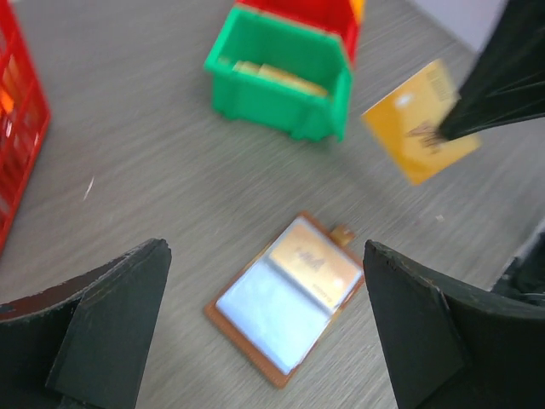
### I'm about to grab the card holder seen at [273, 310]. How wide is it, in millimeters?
about 102 mm

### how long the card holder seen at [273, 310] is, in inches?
about 6.7 in

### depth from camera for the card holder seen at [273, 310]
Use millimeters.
about 328 mm

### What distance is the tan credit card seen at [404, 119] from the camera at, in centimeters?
about 22.1 cm

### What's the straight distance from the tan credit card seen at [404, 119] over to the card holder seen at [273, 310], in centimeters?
about 21.1 cm

